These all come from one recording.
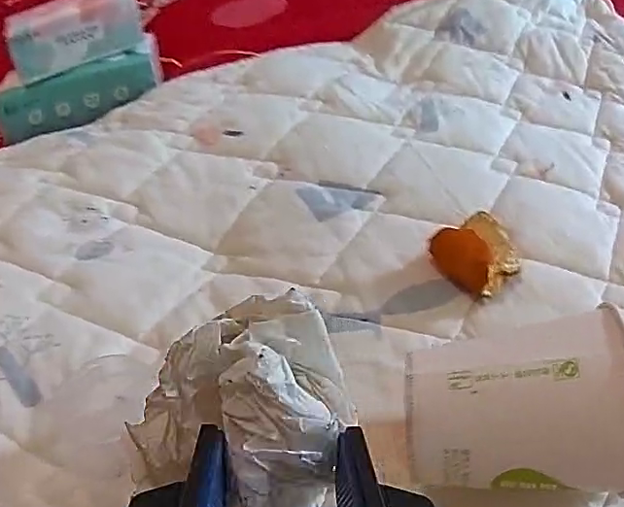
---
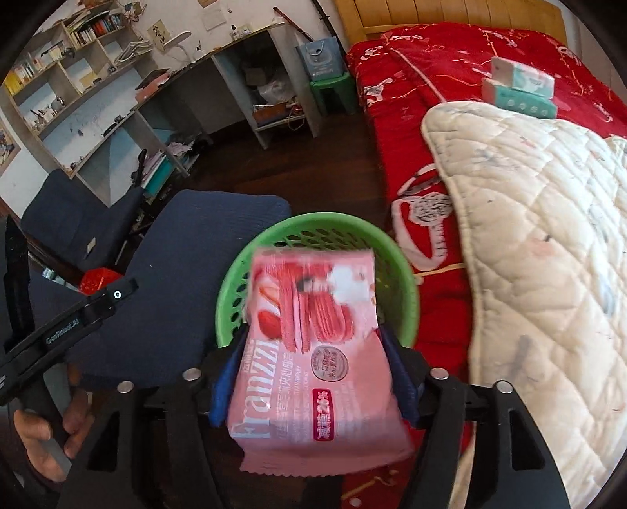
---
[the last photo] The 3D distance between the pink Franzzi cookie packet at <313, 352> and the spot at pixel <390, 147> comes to 416 mm.
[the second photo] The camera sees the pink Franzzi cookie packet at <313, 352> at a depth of 99 mm.
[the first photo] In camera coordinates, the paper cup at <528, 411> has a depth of 188 mm.
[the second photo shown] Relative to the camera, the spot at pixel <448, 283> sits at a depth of 221 mm.
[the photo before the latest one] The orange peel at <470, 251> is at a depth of 289 mm.
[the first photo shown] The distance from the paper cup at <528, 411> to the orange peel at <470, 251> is 114 mm.
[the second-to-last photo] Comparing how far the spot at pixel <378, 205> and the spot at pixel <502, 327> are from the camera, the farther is the spot at pixel <378, 205>.
